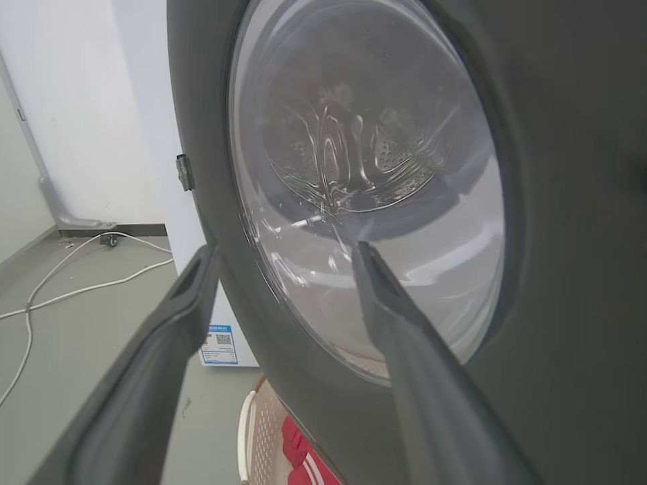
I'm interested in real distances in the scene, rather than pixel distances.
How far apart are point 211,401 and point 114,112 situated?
876 mm

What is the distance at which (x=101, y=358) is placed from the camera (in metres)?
0.70

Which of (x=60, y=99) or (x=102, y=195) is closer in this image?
(x=60, y=99)

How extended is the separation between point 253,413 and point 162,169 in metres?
0.36

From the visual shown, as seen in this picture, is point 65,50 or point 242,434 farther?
point 65,50

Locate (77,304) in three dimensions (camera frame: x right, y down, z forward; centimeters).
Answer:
(-68.8, 17.4, 85.5)

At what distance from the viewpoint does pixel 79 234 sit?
1.13 meters

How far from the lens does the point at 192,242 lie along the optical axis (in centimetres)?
49.7

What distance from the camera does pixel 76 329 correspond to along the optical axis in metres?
0.78

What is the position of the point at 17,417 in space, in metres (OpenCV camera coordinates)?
(-0.600, 0.347, 0.578)

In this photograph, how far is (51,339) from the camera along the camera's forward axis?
746mm

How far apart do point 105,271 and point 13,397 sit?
17.36 inches

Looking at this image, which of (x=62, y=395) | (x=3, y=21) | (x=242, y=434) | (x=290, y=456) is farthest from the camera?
(x=3, y=21)

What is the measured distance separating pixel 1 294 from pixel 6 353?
0.29m

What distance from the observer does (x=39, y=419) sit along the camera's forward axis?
0.58 meters

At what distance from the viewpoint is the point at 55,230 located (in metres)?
1.10

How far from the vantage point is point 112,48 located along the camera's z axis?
833 mm

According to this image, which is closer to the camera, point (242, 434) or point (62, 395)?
point (242, 434)

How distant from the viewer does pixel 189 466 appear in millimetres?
525

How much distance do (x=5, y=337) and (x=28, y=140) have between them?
635 mm

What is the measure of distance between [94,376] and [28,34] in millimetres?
955

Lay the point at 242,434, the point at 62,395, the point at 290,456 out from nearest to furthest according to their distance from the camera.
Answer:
the point at 242,434
the point at 290,456
the point at 62,395

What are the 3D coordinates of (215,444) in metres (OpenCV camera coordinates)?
(-0.187, 0.349, 0.556)
